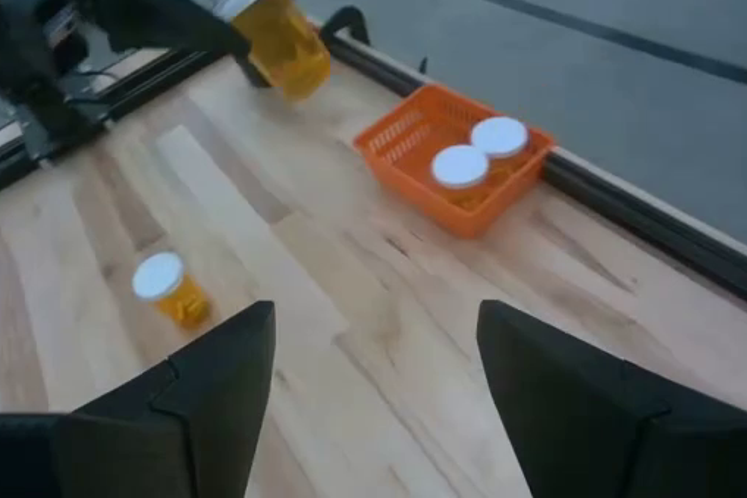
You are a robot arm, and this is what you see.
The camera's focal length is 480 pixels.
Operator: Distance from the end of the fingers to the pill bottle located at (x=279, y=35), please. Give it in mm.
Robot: 219
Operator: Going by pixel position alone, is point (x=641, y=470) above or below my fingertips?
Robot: below
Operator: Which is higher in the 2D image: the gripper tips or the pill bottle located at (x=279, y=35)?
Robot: the pill bottle located at (x=279, y=35)
